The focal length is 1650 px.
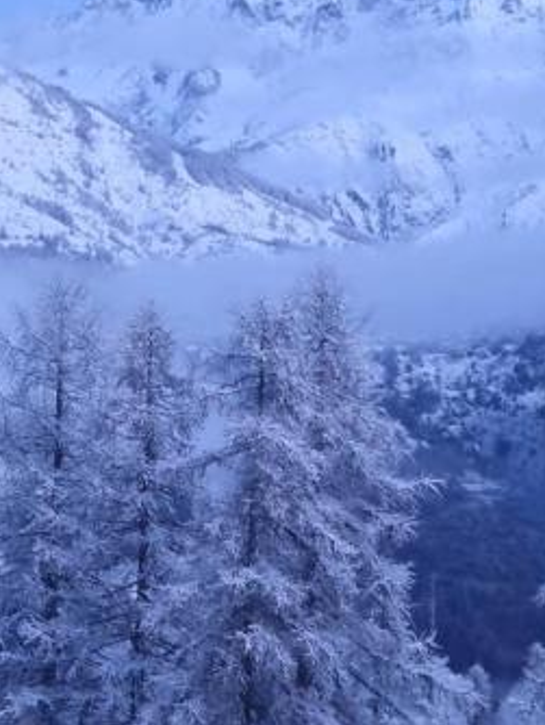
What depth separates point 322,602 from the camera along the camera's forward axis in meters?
26.0

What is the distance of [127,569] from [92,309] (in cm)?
500

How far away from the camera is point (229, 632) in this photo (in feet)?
81.9

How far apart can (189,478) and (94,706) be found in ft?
14.1

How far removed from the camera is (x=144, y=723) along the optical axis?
26357 millimetres

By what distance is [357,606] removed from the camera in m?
27.2

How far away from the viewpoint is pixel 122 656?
27.2 metres

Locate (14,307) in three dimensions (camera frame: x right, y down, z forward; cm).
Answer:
(-476, -101, 3021)

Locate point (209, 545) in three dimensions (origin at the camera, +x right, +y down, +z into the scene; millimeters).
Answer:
(-976, 2834, 25587)

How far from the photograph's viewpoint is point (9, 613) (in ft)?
93.4

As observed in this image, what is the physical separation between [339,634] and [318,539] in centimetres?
171

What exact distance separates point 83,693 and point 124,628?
124 centimetres

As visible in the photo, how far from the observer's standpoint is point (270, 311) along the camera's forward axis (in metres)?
26.3

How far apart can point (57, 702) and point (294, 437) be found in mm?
6587

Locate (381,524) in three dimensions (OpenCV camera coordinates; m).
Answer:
(1.76, 2.63, 26.97)

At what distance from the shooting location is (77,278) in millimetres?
31954

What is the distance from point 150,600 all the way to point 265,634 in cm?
310

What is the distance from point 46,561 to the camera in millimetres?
27655
